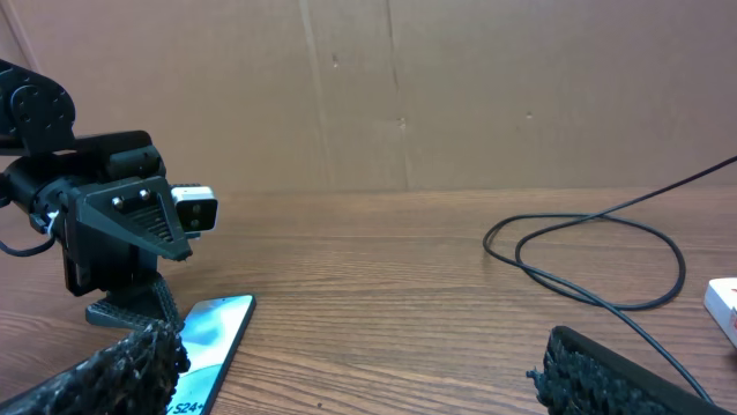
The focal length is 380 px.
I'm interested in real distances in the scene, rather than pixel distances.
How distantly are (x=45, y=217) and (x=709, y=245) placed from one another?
0.642 m

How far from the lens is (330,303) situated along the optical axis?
40.9 centimetres

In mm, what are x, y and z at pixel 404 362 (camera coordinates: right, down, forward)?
(31, 133, 322)

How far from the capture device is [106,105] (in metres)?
0.806

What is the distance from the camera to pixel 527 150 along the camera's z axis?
572 millimetres

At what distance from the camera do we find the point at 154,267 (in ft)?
1.183

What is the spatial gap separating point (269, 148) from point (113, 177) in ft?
1.246

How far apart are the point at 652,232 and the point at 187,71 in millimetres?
782

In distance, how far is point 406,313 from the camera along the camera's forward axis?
37.7 centimetres

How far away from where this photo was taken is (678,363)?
277 millimetres

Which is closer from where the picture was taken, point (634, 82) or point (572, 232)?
point (572, 232)

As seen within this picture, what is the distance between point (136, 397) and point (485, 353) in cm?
29.3

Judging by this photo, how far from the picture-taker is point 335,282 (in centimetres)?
44.4

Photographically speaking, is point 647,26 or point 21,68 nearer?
point 21,68

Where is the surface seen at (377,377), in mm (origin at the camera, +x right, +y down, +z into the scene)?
(7, 142, 312)

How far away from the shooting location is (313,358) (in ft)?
1.119

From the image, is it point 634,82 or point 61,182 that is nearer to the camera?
point 61,182
